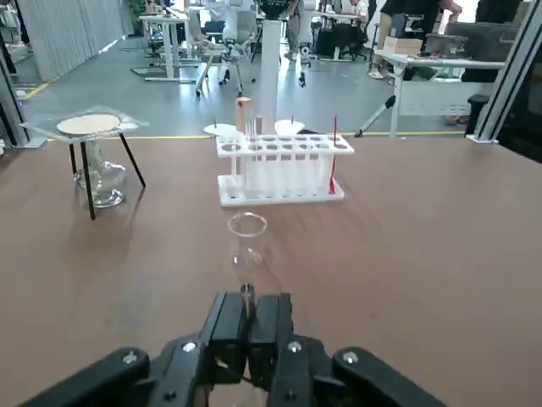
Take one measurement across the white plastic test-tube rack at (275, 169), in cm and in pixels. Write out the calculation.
Physical size ≈ 11.6 cm
Edges: (284, 135), (287, 202)
Size in the image = √((287 - 284)² + (202 - 135)²) = 67 px
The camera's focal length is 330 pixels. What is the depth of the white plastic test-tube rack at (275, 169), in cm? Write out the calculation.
Depth = focal length × physical size / size in the image = 330 × 11.6 / 67 = 57.1 cm
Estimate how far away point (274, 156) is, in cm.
52.8
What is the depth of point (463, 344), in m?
0.353
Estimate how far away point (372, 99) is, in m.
4.174
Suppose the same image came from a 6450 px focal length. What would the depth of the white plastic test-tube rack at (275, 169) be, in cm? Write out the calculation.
Depth = focal length × physical size / size in the image = 6450 × 11.6 / 67 = 1116.7 cm
